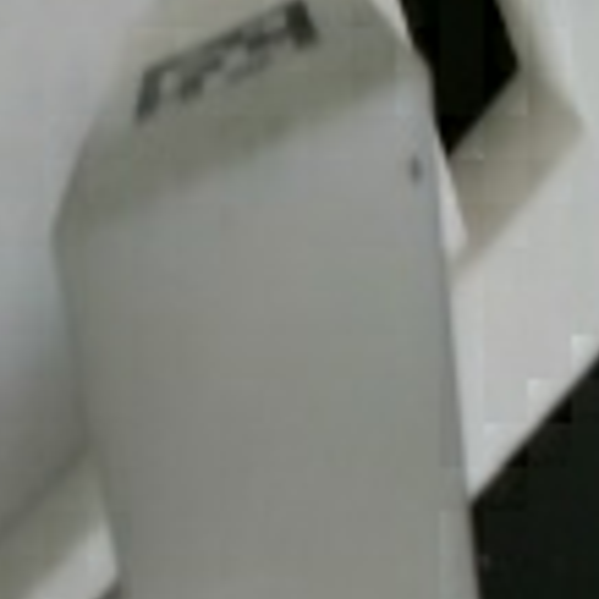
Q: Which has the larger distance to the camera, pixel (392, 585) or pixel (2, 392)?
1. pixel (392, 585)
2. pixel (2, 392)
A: 2
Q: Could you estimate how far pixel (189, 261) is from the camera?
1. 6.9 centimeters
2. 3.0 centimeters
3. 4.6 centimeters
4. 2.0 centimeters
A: 1
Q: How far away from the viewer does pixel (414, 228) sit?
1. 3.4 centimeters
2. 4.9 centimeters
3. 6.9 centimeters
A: 3
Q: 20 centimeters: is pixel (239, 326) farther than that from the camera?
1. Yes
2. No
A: 2
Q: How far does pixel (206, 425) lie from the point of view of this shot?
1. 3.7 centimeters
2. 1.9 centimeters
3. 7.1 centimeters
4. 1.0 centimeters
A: 3
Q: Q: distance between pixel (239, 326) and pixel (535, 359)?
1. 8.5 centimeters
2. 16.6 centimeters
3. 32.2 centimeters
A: 1
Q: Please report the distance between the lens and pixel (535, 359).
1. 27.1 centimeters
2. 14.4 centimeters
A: 2
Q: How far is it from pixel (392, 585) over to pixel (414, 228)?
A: 1.8 centimeters
